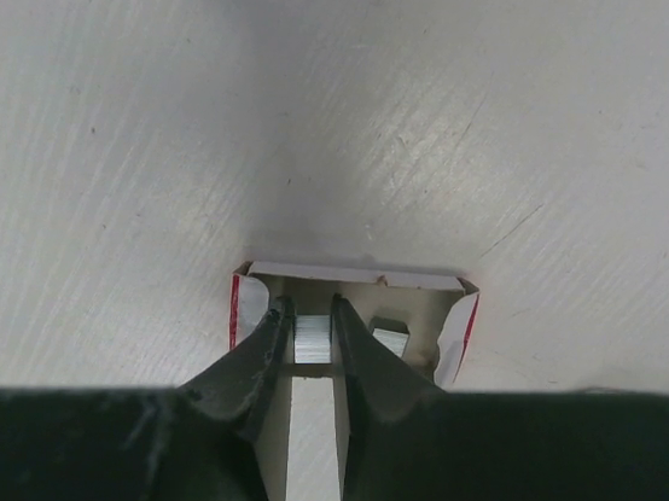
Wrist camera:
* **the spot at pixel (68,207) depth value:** 13.5 centimetres.
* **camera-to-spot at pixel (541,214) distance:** 14.6 centimetres.
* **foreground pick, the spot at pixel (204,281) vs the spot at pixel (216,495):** The spot at pixel (216,495).
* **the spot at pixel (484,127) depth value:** 13.3 centimetres.
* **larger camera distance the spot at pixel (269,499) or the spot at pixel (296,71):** The spot at pixel (296,71).
